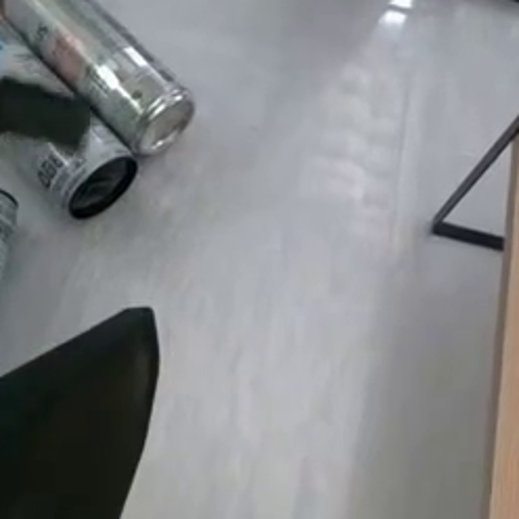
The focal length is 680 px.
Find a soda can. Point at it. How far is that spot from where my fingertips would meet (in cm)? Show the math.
Where the fingertips would meet: at (389, 347), depth ≈ 10.9 cm
Soda can: at (84, 44), depth ≈ 44.2 cm
Forward = object depth - fingertip depth = 44.2 - 10.9 = 33.3 cm
Right of the fingertips ≈ -16.6 cm
Down from the fingertips ≈ -14.0 cm
Distance = sqrt(forward^2 + right^2 + down^2) = sqrt(33.3^2 + (-16.6)^2 + (-14.0)^2) = 39.8 cm
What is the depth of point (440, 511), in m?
0.423
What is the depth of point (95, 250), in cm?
44.9
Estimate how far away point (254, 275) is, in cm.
46.3
